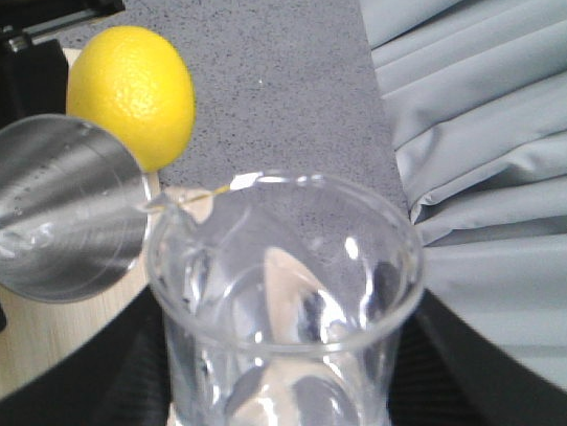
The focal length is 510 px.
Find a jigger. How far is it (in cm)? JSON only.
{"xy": [52, 222], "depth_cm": 14.1}
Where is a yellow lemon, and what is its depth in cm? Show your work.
Pixel: (129, 81)
Edge pixels: (83, 51), (190, 131)
Size in the image = sqrt((190 - 83)^2 + (131 - 51)^2) = 134 px
Actual size ≈ 6.6 cm
Depth = focal length * actual size / size in the image = 510 * 6.6 / 134 = 25.1 cm
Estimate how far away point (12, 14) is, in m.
0.159
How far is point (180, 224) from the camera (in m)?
0.097
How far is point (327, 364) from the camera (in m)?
0.088
